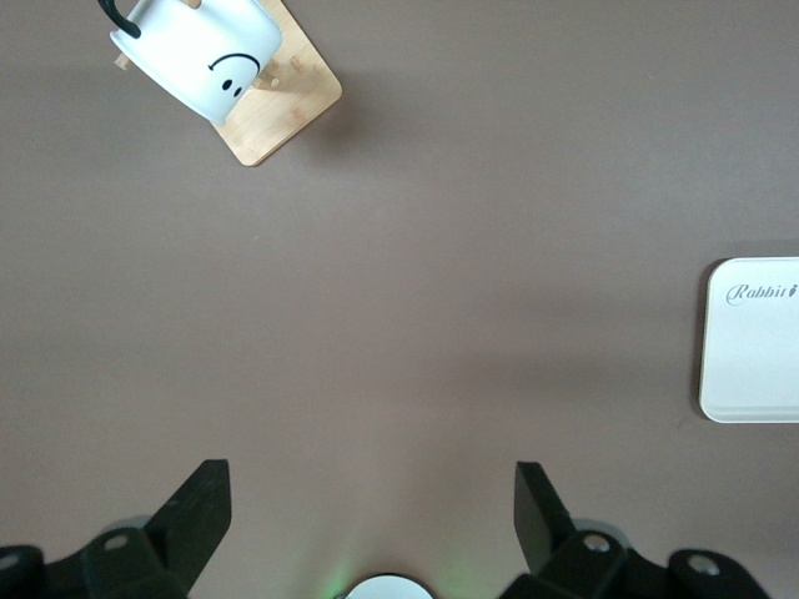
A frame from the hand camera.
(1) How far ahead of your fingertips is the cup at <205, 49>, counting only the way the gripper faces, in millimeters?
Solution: 188 mm
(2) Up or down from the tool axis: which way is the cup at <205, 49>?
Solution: Up
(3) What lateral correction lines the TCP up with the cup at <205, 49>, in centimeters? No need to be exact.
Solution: Left: 13 cm
